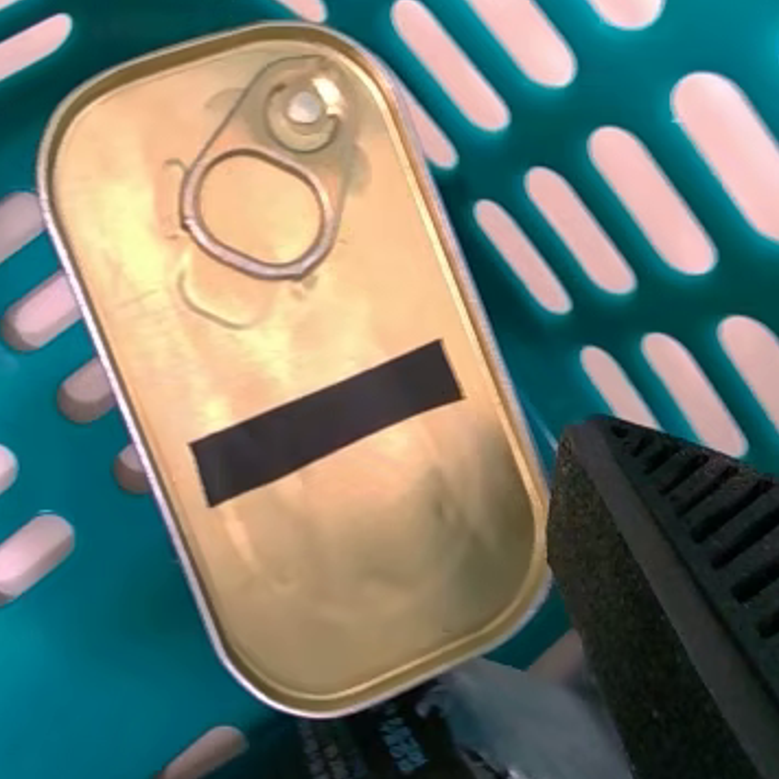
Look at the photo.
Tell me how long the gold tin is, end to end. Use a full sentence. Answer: Tip to tip, the gold tin measures about 10.2 centimeters.
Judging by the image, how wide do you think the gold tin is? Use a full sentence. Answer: The estimated width of the gold tin is 5.7 centimeters.
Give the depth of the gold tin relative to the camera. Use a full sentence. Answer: The camera is separated from the gold tin by 13.0 centimeters.
